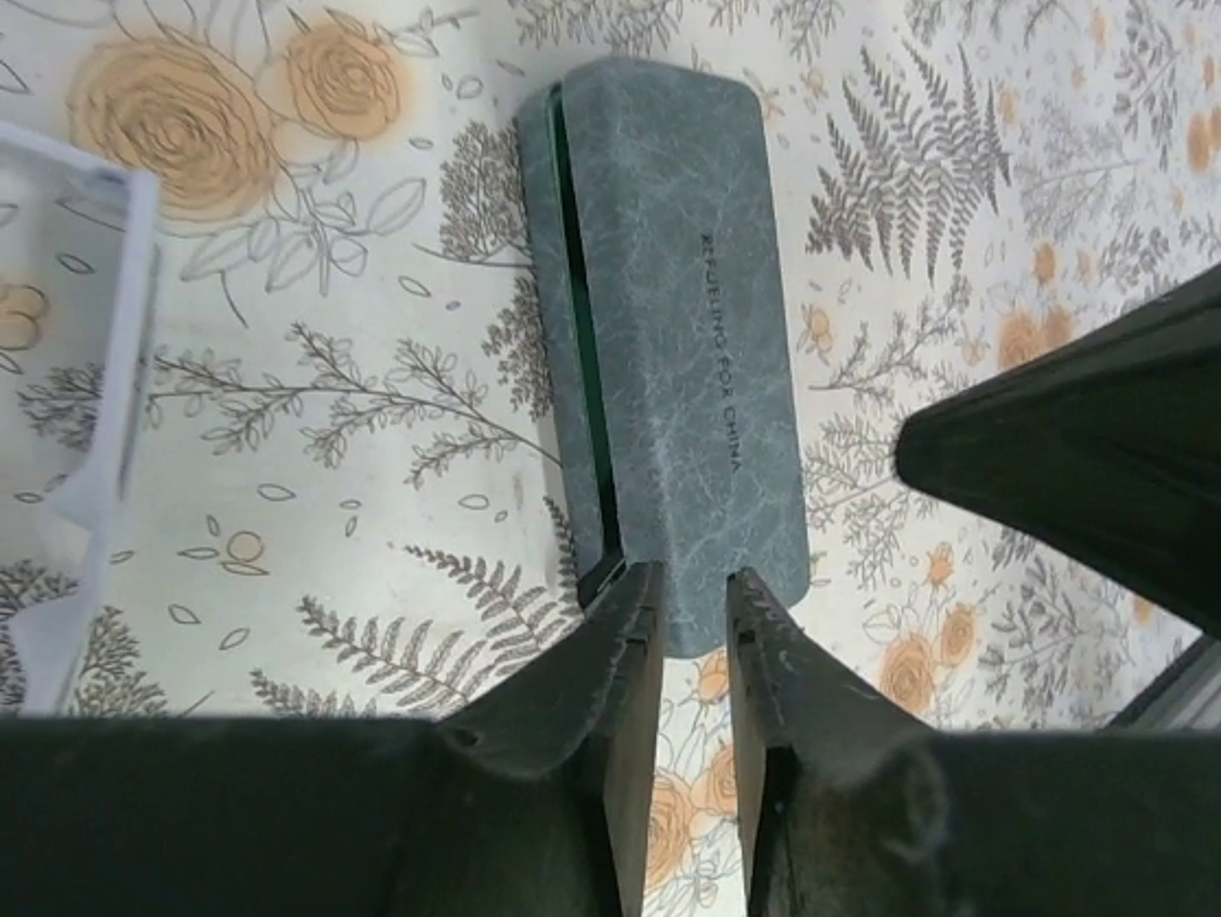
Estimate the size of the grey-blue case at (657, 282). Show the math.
Actual size ≈ 15.9 cm
Endpoints: (630, 59), (704, 654)
Apparent size = sqrt((704 - 630)^2 + (654 - 59)^2) = 600 px
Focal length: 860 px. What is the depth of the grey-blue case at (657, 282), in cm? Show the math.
Depth = focal length * actual size / apparent size = 860 * 15.9 / 600 = 22.8 cm
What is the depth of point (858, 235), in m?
0.340
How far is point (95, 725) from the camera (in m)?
0.034
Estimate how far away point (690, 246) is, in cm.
23.0
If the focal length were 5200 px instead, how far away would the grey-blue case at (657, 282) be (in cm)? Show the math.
Depth = focal length * actual size / apparent size = 5200 * 15.9 / 600 = 137.8 cm
